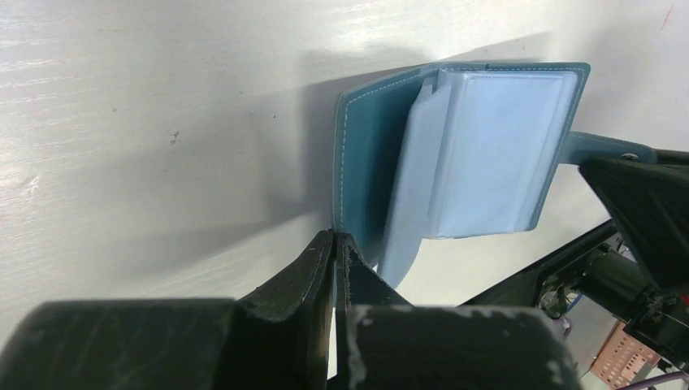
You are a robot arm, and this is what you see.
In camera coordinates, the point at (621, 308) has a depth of 36.9cm.
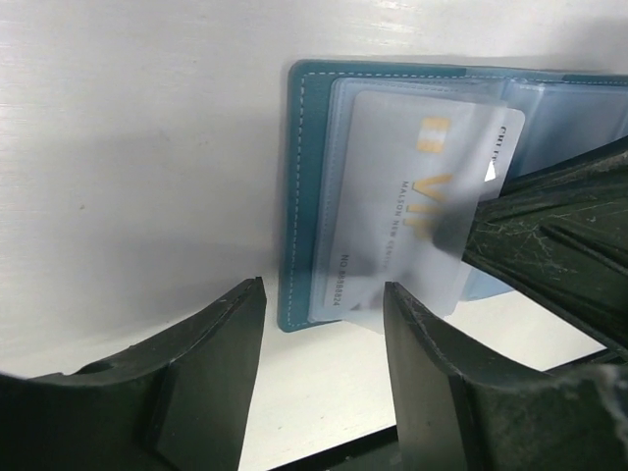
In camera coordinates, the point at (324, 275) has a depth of 16.4cm.
